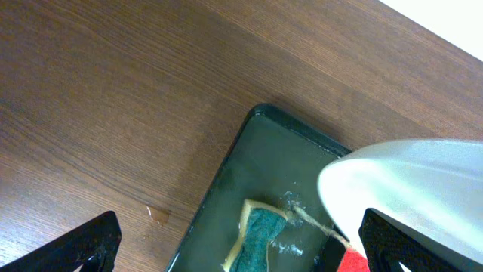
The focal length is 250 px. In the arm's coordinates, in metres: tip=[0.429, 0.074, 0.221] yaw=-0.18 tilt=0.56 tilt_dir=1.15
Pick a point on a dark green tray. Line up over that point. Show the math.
Dark green tray: pixel (281, 152)
Going straight down, the gripper lands at: (215, 177)
Error right in the picture ≈ 0.089 m
Error up in the picture ≈ 0.032 m
Picture right, in the arm's axes = (cos(yaw), sin(yaw)) = (cos(-0.18), sin(-0.18)) = (0.984, -0.179)
Picture up, in the arm's axes = (-sin(yaw), cos(yaw)) = (0.179, 0.984)
Move = error right × picture right + error up × picture up = 0.089 × (0.984, -0.179) + 0.032 × (0.179, 0.984) = (0.093, 0.016) m
New position = tip + move = (0.429, 0.074) + (0.093, 0.016) = (0.522, 0.090) m
Distance to move = √(0.093² + 0.016²) = 0.094 m
Lined up before moving (within 0.02 m)? 0.094 ≥ 0.02, so no
